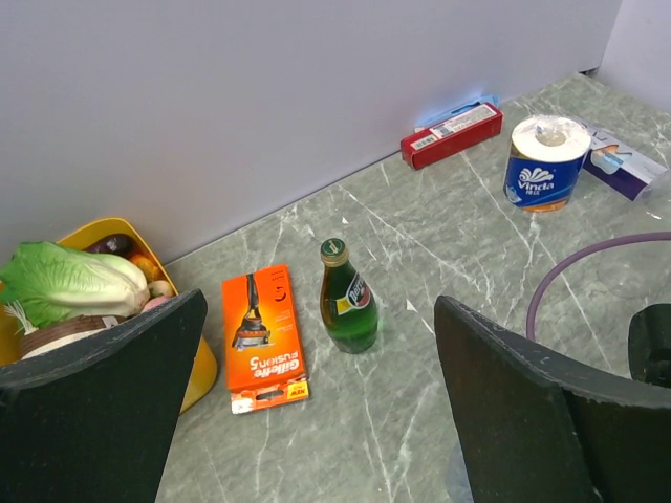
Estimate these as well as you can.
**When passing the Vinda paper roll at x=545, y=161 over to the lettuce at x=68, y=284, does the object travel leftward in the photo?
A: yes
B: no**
A

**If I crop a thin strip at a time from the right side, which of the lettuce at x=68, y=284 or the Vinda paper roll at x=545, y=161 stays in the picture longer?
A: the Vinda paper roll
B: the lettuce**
B

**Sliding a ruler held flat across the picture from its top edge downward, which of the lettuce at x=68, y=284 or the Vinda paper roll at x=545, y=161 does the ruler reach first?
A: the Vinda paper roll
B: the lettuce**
A

